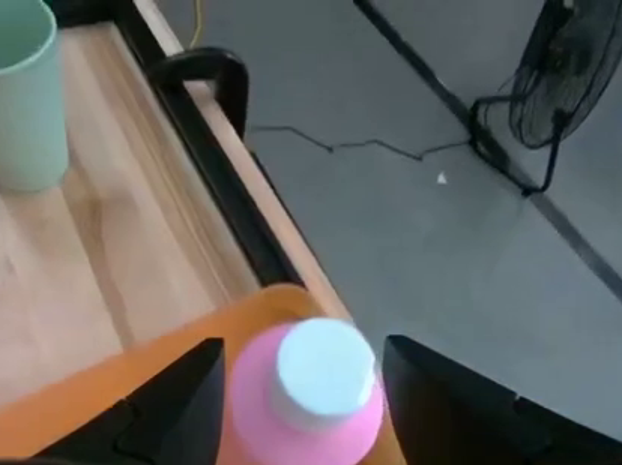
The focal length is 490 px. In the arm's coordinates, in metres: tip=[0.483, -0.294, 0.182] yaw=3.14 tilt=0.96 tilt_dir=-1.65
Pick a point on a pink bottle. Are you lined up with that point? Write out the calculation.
Pink bottle: at (301, 413)
Spot straight below the gripper: (299, 382)
Gap right in the picture ≈ 0.001 m
Gap up in the picture ≈ -0.007 m
Picture right, in the arm's axes = (cos(yaw), sin(yaw)) = (cos(3.14), sin(3.14)) = (-1.000, 0.002)
Picture up, in the arm's axes = (-sin(yaw), cos(yaw)) = (-0.002, -1.000)
Move = gap right · picture right + gap up · picture up = 0.001 · (-1.000, 0.002) + (-0.007) · (-0.002, -1.000) = (-0.001, 0.007) m
New position = tip + move = (0.483, -0.294) + (-0.001, 0.007) = (0.482, -0.287) m
Distance to move = √((-0.001)² + 0.007²) = 0.007 m
Lined up (within 0.02 m)? 0.007 < 0.02, so yes
